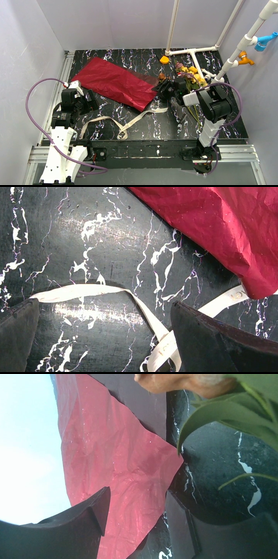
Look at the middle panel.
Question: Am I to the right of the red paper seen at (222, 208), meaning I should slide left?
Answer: nope

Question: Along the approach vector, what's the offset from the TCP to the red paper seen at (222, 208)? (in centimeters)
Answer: 16.0 centimeters

